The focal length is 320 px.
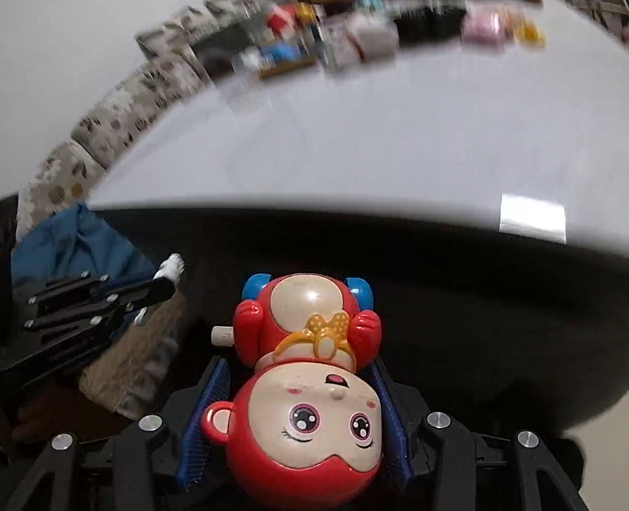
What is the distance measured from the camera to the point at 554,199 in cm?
12.2

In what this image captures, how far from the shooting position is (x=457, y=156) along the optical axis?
163 millimetres

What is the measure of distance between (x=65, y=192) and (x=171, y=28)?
1.216 meters

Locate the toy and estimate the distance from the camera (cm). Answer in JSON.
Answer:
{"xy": [302, 391], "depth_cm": 7.4}

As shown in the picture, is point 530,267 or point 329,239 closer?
point 530,267

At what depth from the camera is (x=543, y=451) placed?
0.054 metres

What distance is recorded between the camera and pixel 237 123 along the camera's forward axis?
12.19 inches

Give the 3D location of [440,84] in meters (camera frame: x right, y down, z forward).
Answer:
(0.107, -0.145, 0.222)

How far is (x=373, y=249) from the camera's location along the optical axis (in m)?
0.193

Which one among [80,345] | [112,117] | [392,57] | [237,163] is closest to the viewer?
[80,345]

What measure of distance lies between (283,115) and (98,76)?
1.705m

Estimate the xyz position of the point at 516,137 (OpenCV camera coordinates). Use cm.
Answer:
(12.5, -7.6, 15.6)

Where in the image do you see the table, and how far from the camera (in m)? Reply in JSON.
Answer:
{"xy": [395, 144], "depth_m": 0.188}

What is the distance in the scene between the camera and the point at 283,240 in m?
0.233

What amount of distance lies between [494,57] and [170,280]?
0.359m

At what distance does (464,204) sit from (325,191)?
79 millimetres

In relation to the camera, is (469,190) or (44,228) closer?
(469,190)

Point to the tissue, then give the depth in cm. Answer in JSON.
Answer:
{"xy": [172, 265], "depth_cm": 21.7}

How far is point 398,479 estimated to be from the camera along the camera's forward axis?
0.062 m

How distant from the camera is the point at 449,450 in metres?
0.060
